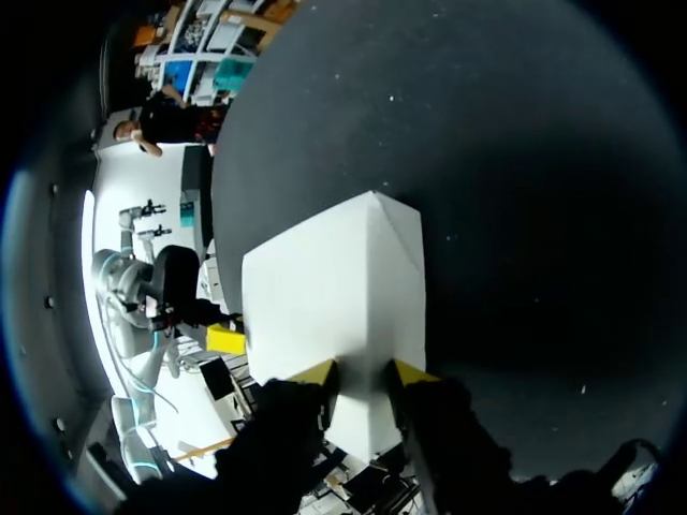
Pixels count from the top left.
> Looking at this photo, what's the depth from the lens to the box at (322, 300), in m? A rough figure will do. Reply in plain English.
It's 0.12 m away.
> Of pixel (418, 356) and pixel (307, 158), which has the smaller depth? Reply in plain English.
Pixel (418, 356), I think.
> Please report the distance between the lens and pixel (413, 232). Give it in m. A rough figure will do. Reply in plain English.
Roughly 0.12 m from the viewpoint.
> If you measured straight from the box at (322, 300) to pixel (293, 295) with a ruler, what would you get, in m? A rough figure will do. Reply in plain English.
Roughly 0.03 m.
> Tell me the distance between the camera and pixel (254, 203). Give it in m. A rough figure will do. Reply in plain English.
Roughly 0.32 m.
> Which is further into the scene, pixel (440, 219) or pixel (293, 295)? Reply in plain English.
Pixel (293, 295) is further.
